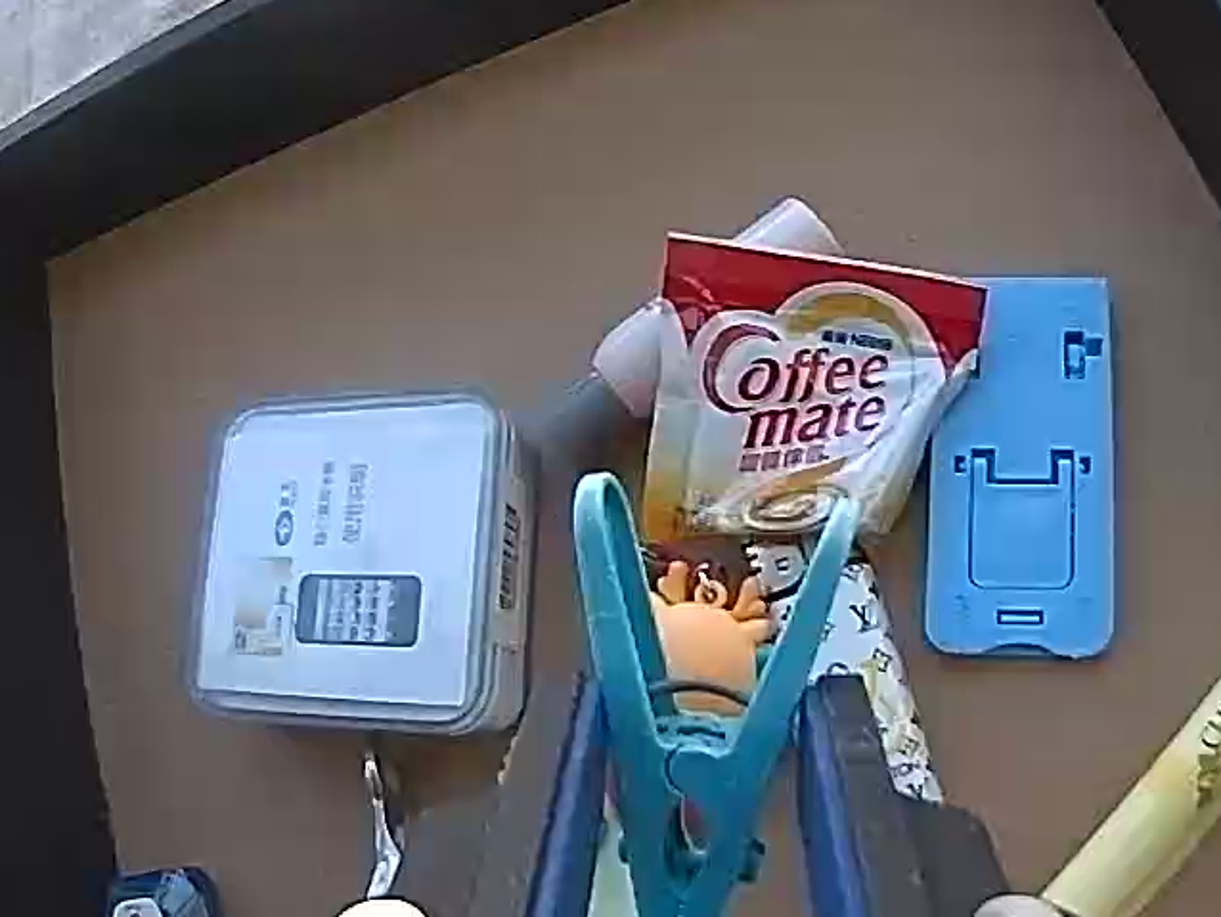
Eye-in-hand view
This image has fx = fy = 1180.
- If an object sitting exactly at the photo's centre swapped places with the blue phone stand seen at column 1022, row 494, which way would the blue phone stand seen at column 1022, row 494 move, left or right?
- Left
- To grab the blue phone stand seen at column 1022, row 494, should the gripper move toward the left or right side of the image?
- Right
